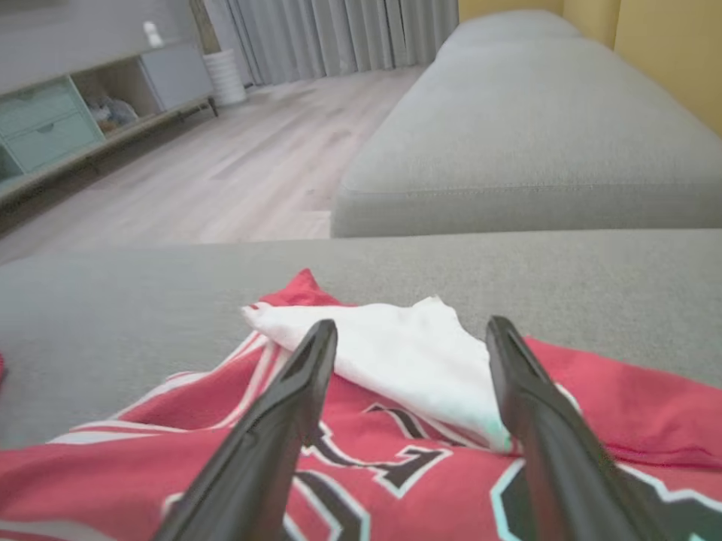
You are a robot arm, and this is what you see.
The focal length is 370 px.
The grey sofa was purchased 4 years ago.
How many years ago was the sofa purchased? The sofa was purchased 4 years ago.
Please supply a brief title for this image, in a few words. Gripper Above Clothing on Sofa
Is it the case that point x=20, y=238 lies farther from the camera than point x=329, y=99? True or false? False
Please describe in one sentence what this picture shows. Two dark gripper fingers are positioned above a red patterned garment and a white piece of fabric lying on a grey upholstered surface, with a room visible in the background.
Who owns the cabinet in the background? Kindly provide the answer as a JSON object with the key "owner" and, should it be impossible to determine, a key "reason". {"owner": null, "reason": "The owner of the cabinet cannot be determined from the photo."}
